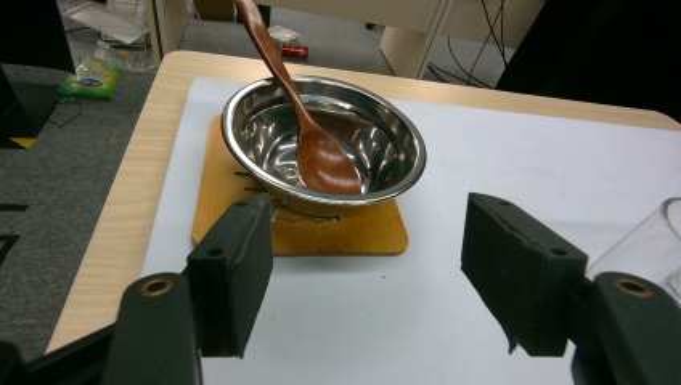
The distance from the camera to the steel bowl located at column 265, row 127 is 10.2 inches.
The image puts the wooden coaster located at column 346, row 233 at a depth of 9.2 inches.
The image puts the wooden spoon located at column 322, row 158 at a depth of 9.7 inches.
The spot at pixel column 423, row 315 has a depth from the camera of 8.2 inches.
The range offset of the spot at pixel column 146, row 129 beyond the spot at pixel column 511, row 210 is 8.2 inches.
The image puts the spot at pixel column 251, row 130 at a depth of 9.6 inches.
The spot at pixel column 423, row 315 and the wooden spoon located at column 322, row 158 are 4.8 inches apart.
